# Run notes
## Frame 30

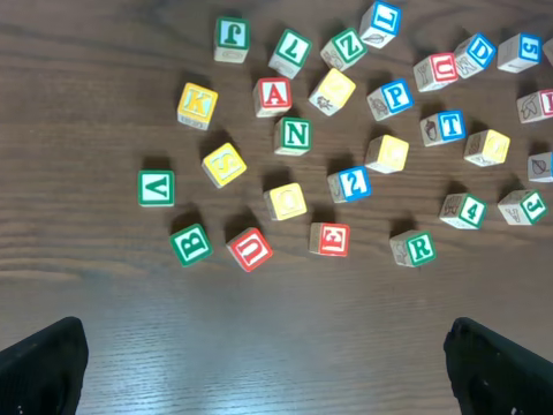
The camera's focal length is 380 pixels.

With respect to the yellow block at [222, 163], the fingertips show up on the right side of the frame.
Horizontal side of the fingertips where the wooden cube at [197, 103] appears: left
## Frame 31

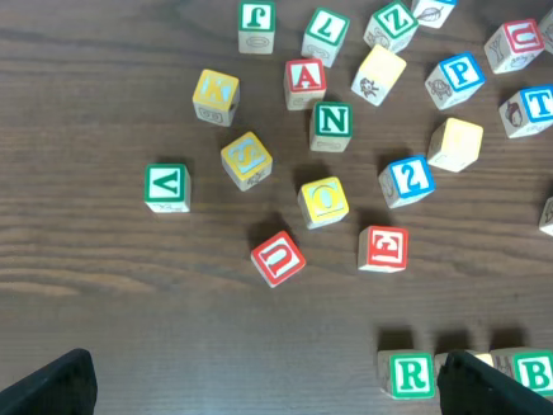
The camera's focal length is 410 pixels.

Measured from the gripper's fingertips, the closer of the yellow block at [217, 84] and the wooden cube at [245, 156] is the wooden cube.
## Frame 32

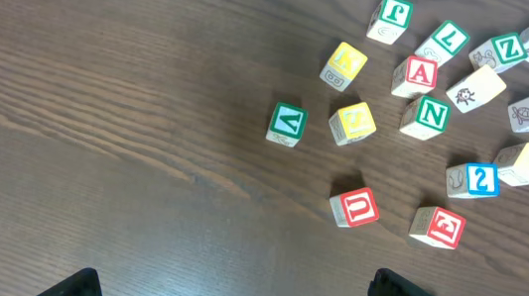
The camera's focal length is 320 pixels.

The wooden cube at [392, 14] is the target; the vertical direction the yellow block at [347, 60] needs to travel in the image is up.
